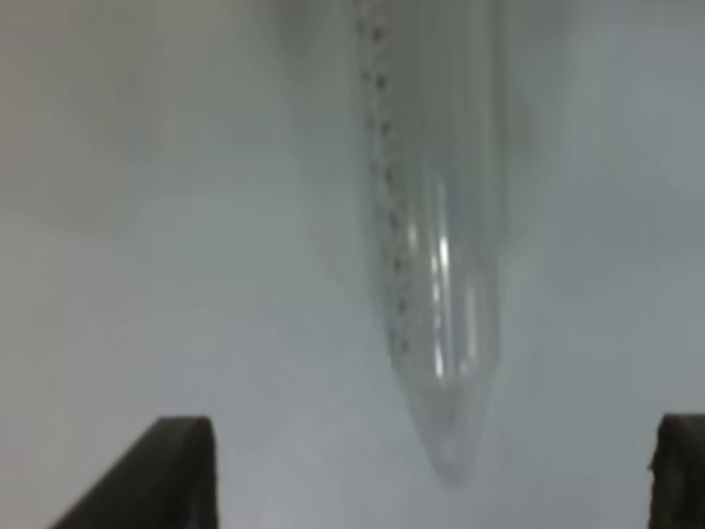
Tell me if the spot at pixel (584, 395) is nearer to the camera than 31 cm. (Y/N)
Y

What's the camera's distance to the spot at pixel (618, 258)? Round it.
16 cm

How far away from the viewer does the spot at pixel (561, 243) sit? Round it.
16 cm

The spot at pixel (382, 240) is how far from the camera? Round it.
16 cm

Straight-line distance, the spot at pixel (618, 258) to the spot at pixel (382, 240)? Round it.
3 cm

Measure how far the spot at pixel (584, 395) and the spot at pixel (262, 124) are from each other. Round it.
6 cm

